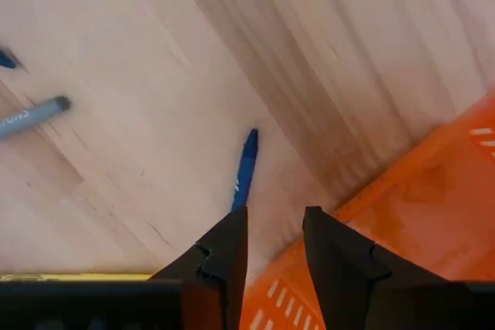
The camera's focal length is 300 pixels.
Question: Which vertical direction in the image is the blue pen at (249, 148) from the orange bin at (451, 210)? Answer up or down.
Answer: Up.

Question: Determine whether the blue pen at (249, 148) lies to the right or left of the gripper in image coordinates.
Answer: Left.

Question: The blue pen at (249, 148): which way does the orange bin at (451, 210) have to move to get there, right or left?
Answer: Left.

